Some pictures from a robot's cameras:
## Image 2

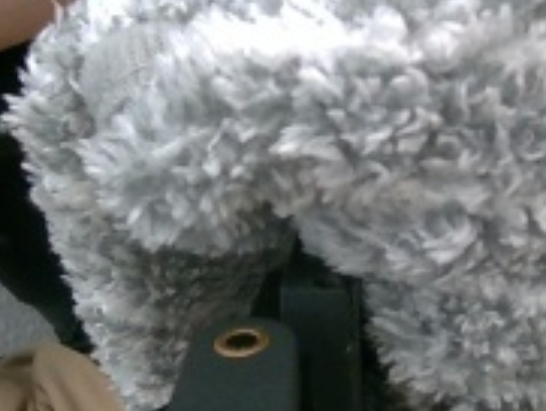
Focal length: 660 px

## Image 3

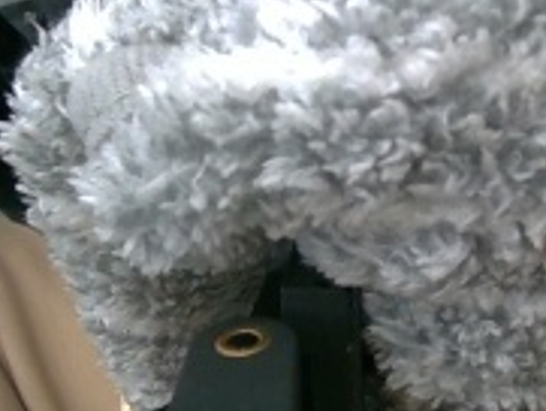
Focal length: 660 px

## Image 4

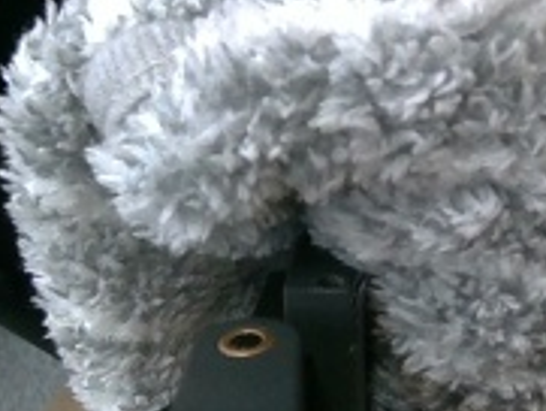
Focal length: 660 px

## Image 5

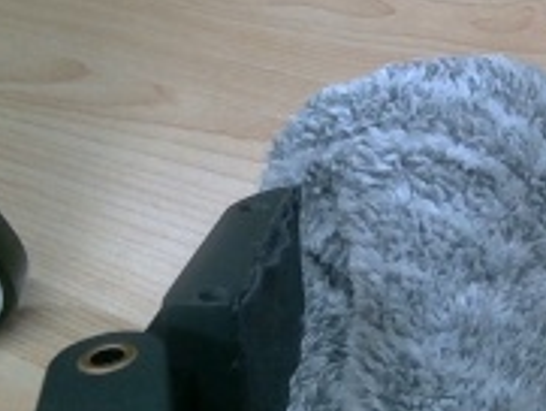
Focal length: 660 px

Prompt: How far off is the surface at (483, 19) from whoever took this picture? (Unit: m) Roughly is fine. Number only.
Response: 0.22

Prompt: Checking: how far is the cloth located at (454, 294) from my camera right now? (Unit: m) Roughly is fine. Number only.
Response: 0.11

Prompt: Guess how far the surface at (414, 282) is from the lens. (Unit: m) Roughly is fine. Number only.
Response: 0.11

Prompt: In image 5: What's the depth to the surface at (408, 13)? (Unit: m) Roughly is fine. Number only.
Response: 0.23

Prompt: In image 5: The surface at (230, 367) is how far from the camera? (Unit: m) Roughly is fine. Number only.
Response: 0.07

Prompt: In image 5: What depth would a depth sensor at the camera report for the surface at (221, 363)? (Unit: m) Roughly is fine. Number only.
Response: 0.07

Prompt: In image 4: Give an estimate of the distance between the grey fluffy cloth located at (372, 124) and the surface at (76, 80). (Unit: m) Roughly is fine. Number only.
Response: 0.04

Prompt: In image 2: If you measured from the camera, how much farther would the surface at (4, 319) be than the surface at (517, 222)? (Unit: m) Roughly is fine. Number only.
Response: 1.19

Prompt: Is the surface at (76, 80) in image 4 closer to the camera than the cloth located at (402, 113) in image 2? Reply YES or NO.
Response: NO.

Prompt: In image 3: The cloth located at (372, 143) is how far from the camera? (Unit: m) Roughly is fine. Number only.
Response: 0.06

